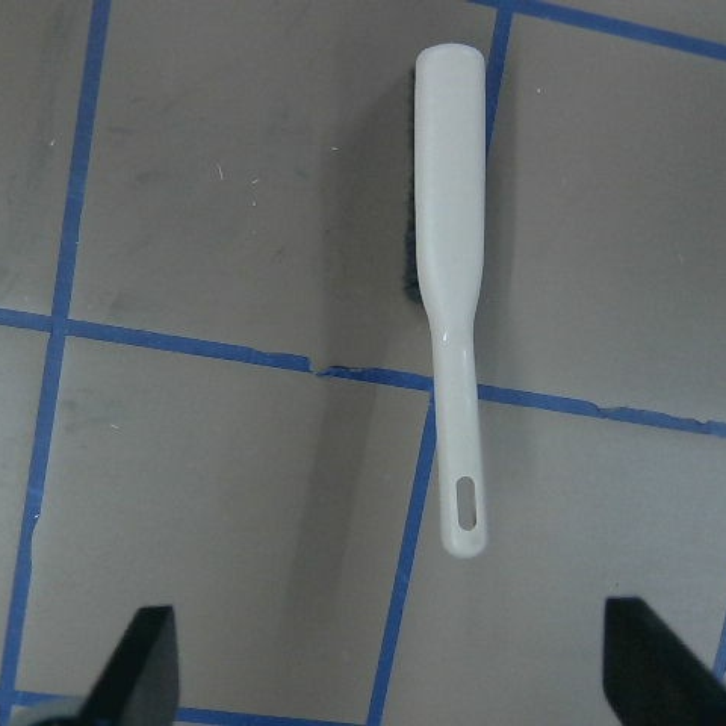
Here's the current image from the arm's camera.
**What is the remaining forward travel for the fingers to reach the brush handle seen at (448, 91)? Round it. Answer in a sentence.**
Measured along the approach axis, the fingertips are short of the brush handle seen at (448, 91) by 9 in.

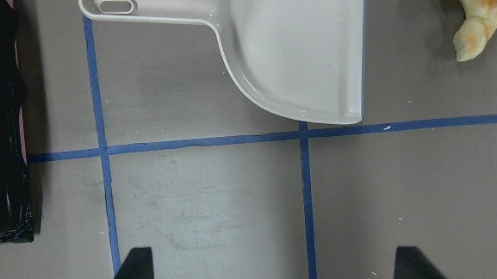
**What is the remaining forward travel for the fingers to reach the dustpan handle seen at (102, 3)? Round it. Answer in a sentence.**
Measured along the approach axis, the fingertips are short of the dustpan handle seen at (102, 3) by 10 in.

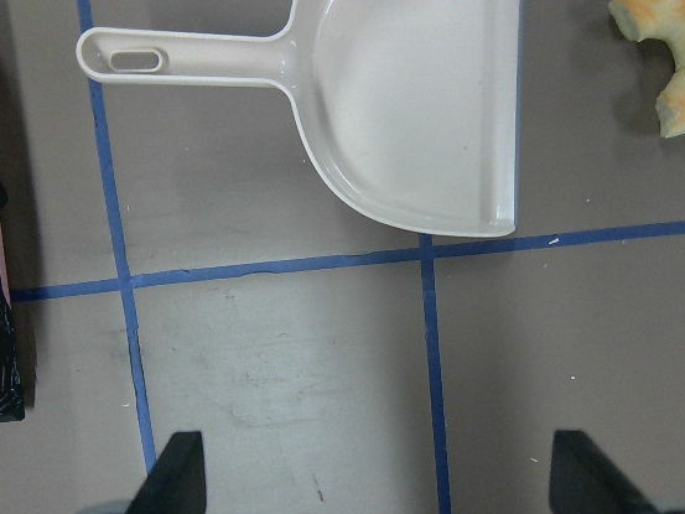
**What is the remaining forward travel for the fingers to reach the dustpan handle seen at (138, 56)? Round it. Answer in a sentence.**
Measured along the approach axis, the fingertips are short of the dustpan handle seen at (138, 56) by 9 in.

